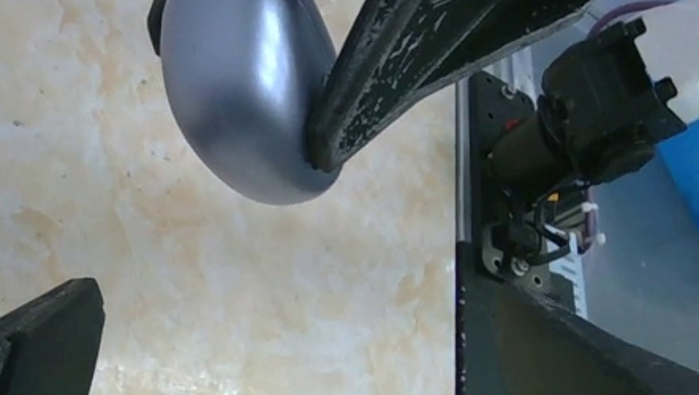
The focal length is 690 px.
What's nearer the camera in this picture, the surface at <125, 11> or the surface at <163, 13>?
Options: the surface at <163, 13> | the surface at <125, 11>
the surface at <163, 13>
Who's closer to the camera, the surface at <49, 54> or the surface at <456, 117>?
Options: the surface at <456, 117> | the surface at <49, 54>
the surface at <49, 54>
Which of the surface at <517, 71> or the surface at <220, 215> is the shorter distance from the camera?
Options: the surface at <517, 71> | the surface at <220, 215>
the surface at <220, 215>
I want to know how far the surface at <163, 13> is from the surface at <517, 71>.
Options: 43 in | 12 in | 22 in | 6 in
22 in
